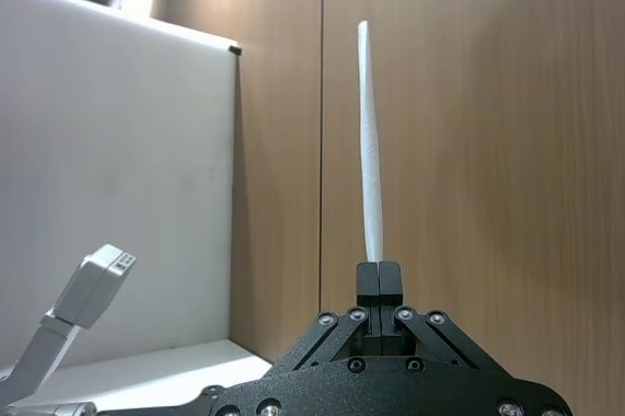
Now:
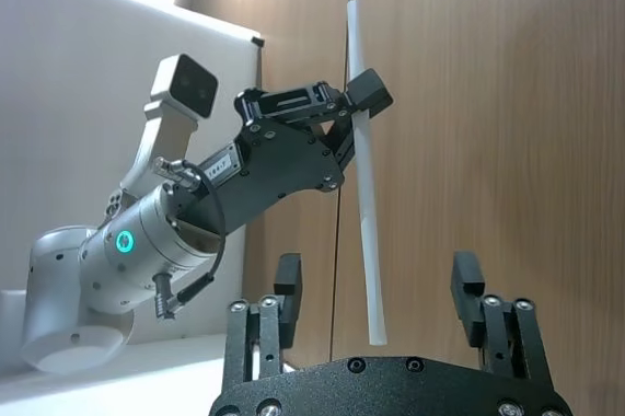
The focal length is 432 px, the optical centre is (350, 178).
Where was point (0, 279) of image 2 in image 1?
out of view
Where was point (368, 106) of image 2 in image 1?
moved
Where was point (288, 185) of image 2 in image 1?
moved
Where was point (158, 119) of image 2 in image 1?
moved
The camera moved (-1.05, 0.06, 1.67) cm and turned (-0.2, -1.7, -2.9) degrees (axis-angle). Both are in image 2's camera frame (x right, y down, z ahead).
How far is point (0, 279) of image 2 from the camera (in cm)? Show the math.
Match in image 1: out of view, so can't triangulate
Depth ≈ 68.1 cm
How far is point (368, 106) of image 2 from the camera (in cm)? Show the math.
Match in image 1: it moved, so can't triangulate
Depth ≈ 24.1 cm
